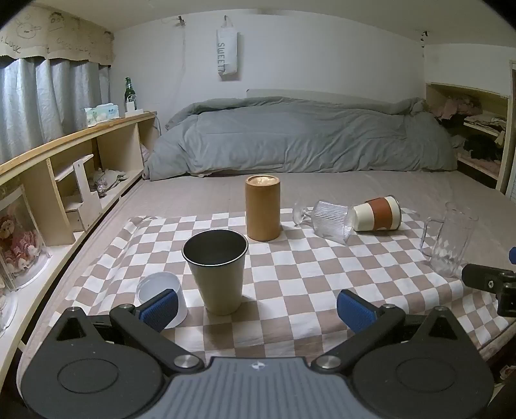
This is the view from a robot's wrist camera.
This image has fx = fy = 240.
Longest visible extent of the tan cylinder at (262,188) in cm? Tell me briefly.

13.1 cm or so.

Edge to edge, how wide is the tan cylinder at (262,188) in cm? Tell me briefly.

Probably around 6.4 cm.

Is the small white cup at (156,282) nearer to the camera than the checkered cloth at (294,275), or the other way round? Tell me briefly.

Looks like the small white cup.

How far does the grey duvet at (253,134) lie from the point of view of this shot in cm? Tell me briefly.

106.0 cm or so.

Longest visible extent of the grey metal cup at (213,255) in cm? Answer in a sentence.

I'd put the grey metal cup at (213,255) at 11.2 cm.

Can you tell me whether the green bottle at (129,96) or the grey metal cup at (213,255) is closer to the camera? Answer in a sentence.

The nearer one is the grey metal cup.

